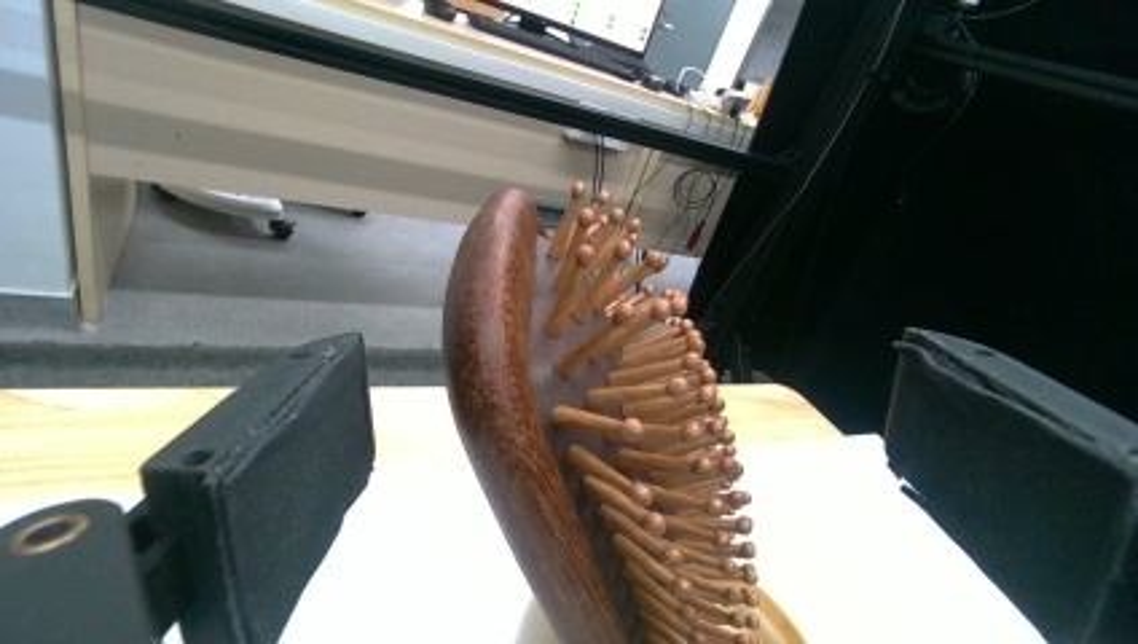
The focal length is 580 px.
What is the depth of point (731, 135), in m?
1.510
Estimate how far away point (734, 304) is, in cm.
139.7
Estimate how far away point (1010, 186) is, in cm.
111.3
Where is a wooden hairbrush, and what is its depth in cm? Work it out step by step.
Position in the image: (586, 403)
Edge pixels: (477, 470), (715, 395)
Size in pixels = √((715 − 477)² + (470 − 395)²) = 250 px
True size ≈ 3.4 cm
Depth = focal length × true size ÷ size in pixels = 580 × 3.4 ÷ 250 = 7.9 cm
